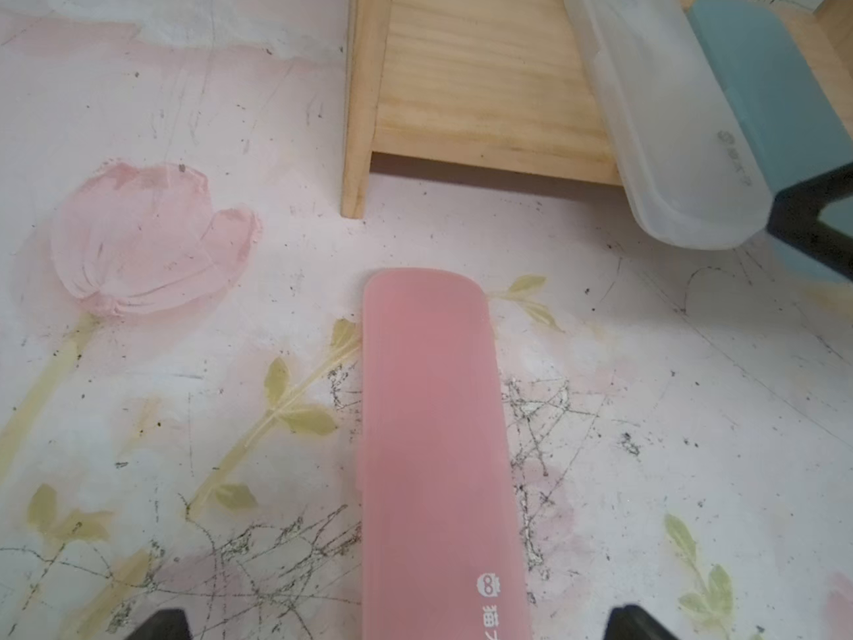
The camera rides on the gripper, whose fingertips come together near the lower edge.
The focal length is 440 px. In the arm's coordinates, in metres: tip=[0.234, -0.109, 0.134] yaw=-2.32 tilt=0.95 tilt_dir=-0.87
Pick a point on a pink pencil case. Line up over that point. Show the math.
Pink pencil case: at (440, 502)
Where the gripper would land: (354, 628)
Error right in the picture: about 0.037 m
Error up in the picture: about 0.051 m
Picture right, in the arm's axes = (cos(yaw), sin(yaw)) = (cos(-2.32), sin(-2.32)) = (-0.681, -0.732)
Picture up, in the arm's axes = (-sin(yaw), cos(yaw)) = (0.732, -0.681)
Move = error right * picture right + error up * picture up = 0.037 * (-0.681, -0.732) + 0.051 * (0.732, -0.681) = (0.012, -0.062) m
New position = tip + move = (0.234, -0.109) + (0.012, -0.062) = (0.246, -0.171) m
Length of the move = sqrt(0.012^2 + (-0.062)^2) = 0.063 m
Lined up to begin with (within 0.02 m)? 0.063 >= 0.02, so no
